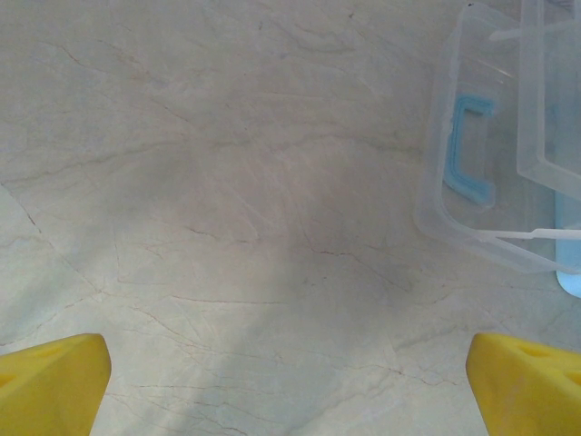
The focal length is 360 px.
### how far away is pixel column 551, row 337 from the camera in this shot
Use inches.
13.0

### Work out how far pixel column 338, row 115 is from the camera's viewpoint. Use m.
0.356

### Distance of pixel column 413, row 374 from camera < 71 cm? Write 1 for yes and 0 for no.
1

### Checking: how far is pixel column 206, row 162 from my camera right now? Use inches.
12.0

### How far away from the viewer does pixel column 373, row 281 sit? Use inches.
12.0

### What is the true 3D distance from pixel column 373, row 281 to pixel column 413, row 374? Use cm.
8.1

